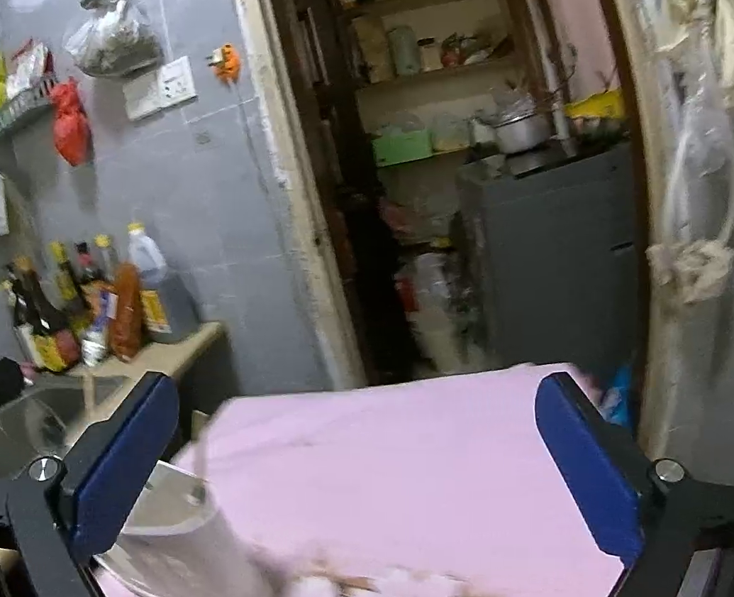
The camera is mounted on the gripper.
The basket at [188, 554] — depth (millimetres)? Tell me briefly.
The camera sees the basket at [188, 554] at a depth of 235 millimetres.
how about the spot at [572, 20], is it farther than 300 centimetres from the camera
Nope
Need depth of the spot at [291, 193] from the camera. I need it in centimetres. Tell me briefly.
The estimated depth of the spot at [291, 193] from the camera is 78.7 centimetres.
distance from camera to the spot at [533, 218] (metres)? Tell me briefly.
The estimated depth of the spot at [533, 218] from the camera is 1.071 metres.
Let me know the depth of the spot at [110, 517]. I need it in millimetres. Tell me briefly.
The estimated depth of the spot at [110, 517] from the camera is 71 millimetres.
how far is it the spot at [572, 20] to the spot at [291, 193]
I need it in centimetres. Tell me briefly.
distance from the spot at [572, 20] to the spot at [291, 193] is roughly 124.2 centimetres
